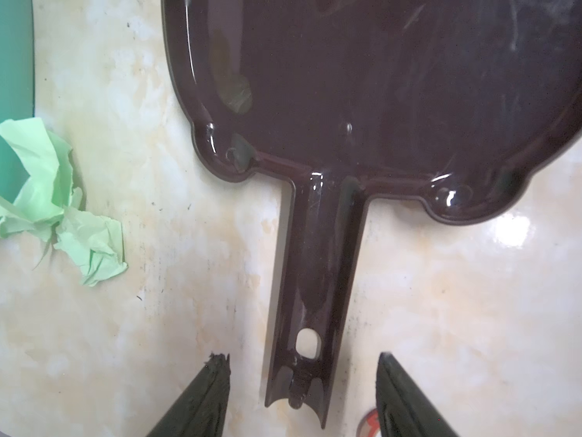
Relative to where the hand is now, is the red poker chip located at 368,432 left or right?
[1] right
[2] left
[1]
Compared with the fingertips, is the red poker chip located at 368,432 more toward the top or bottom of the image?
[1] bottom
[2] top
[1]
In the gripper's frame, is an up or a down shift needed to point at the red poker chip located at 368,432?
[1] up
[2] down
[2]
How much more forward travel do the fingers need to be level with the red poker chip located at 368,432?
1.1 centimetres
